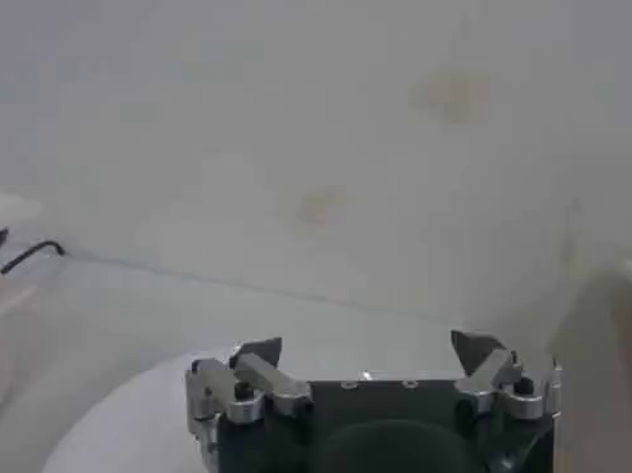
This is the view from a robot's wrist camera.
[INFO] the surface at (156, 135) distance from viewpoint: 574 mm
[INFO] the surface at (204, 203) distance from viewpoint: 598 mm
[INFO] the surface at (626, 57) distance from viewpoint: 480 mm
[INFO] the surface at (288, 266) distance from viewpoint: 618 mm
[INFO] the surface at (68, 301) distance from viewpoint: 538 mm
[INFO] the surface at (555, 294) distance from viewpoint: 594 mm
